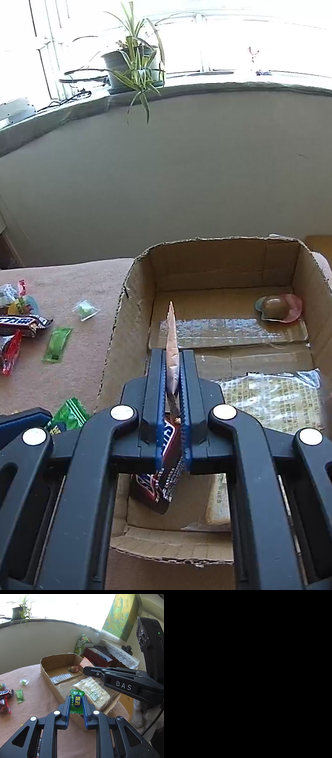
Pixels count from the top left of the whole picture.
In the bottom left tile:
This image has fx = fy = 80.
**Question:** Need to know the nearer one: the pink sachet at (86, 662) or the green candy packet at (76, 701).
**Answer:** the green candy packet

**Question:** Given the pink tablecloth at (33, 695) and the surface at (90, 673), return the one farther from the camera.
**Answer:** the pink tablecloth at (33, 695)

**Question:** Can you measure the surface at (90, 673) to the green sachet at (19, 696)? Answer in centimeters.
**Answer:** 21 cm

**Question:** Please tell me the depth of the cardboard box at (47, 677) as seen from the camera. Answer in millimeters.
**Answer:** 189 mm

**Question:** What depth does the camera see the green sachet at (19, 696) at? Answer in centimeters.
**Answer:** 17 cm

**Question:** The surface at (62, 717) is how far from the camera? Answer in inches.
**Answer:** 3 in

